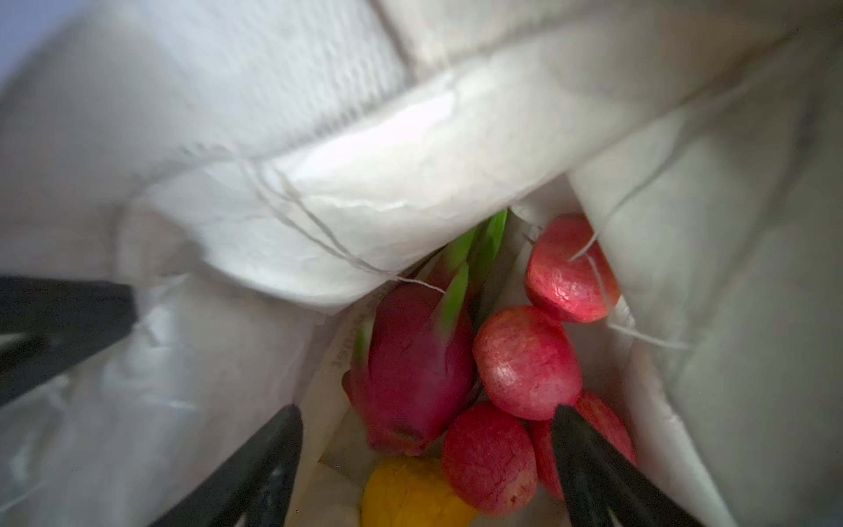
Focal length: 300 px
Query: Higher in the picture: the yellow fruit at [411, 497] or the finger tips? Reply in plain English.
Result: The finger tips are higher in the picture.
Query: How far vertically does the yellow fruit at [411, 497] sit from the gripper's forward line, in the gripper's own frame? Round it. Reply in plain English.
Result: For the arm to point straight at the yellow fruit at [411, 497], its up/down shift in the gripper's own frame is 5 inches down.
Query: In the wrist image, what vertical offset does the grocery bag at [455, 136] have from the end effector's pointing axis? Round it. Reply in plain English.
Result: To bring the jaws onto the grocery bag at [455, 136] vertically in the wrist view, the gripper should travel 3 inches up.
